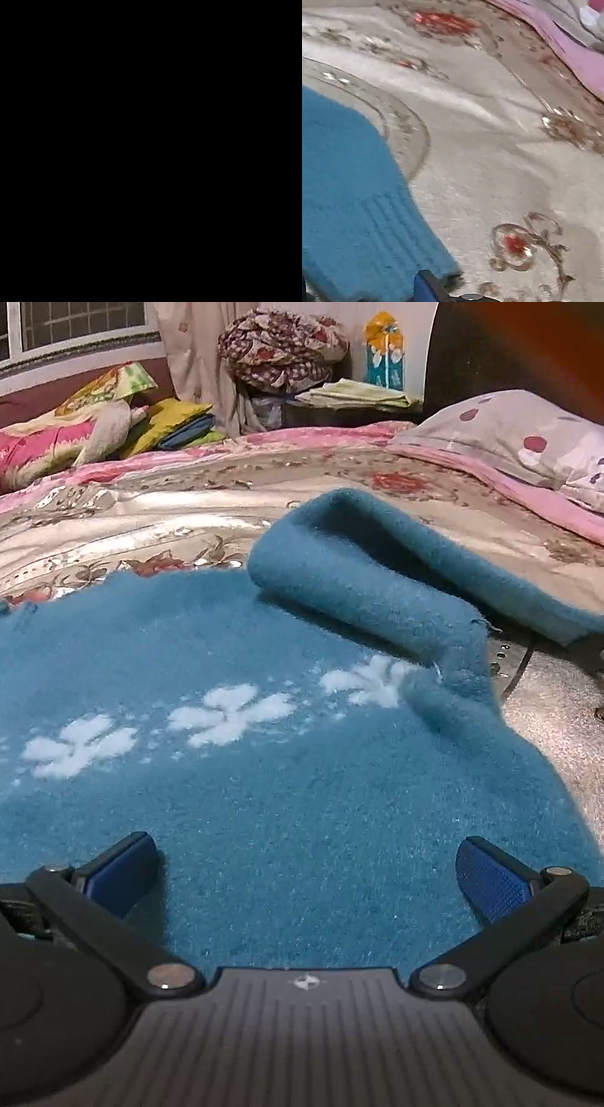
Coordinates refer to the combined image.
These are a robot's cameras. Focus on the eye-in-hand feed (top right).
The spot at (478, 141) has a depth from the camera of 12.2 inches.
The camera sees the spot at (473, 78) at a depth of 17.0 inches.
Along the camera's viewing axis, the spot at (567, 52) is 21.4 inches out.
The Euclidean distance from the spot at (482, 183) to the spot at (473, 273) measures 3.2 inches.
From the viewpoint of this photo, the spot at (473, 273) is 7.4 inches away.
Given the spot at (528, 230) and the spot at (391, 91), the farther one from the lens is the spot at (391, 91).
